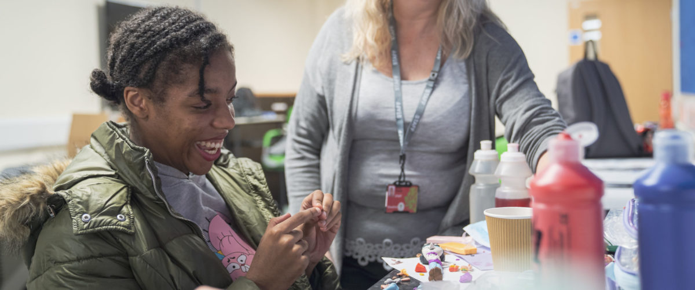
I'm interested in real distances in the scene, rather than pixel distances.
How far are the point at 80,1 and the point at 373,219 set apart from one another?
3.98 meters

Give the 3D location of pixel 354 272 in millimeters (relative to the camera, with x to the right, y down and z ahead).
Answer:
(19, 362, 1465)

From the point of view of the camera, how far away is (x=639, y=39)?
5.88 metres

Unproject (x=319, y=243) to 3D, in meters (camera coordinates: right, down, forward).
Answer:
(-0.06, 0.22, 1.17)

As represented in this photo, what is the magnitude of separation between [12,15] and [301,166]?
10.7 feet

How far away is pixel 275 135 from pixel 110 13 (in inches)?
73.6

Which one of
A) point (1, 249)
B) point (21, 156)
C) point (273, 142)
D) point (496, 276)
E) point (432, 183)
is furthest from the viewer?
point (273, 142)

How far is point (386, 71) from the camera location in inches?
58.8

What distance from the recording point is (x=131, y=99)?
3.33 ft

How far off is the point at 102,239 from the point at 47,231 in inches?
3.4

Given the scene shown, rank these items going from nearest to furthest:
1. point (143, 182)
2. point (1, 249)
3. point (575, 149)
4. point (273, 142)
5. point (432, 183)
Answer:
point (575, 149)
point (143, 182)
point (432, 183)
point (1, 249)
point (273, 142)

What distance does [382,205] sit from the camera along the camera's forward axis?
1439mm

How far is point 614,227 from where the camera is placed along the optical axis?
0.87 m

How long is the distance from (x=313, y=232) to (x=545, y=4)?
18.3ft

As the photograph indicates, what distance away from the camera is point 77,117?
10.1 feet

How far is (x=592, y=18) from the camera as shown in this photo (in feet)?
19.4

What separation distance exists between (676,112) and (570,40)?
66.4 inches

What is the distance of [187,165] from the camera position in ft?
3.53

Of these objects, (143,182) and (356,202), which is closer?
(143,182)

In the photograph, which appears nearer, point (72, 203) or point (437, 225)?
point (72, 203)

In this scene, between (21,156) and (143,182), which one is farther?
(21,156)

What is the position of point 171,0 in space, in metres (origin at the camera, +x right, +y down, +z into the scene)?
(-1.71, -1.40, 4.99)

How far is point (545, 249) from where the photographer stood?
1.71 ft
